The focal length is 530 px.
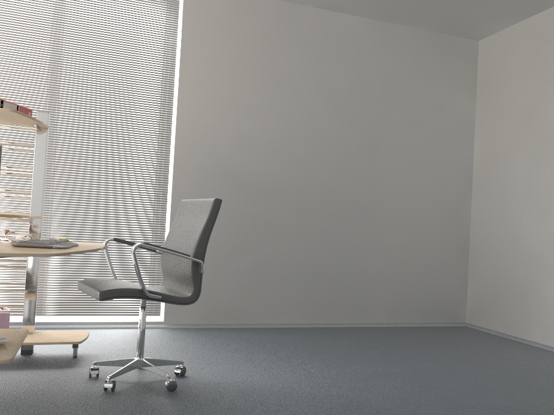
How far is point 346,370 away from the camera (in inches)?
135

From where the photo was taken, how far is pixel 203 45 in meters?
4.66

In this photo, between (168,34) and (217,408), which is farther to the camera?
(168,34)

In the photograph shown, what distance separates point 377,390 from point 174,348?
151 cm

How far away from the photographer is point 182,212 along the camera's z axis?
129 inches

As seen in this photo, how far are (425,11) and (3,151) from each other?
3.88 meters

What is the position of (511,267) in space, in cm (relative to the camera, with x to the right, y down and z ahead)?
(219, 56, 497)

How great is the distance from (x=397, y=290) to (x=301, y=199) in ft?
4.42

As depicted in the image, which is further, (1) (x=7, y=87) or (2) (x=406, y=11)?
(2) (x=406, y=11)

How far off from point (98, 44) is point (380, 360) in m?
3.38

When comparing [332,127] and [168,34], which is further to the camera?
[332,127]

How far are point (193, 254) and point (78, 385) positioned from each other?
3.02ft

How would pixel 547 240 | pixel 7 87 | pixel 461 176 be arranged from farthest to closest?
pixel 461 176
pixel 547 240
pixel 7 87

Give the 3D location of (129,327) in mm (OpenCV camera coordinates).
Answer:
(-1217, 996, 4382)

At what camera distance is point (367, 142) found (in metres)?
5.17

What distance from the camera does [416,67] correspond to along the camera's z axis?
537 cm

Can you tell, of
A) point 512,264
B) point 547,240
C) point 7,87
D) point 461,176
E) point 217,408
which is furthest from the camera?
point 461,176

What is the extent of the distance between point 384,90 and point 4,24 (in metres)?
3.39

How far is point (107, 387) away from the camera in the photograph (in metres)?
2.73

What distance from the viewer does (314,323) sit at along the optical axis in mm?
4953

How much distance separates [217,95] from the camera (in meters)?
4.69

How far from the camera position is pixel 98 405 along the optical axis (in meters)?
2.54

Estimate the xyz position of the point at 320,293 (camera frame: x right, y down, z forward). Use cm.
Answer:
(41, 81, 498)
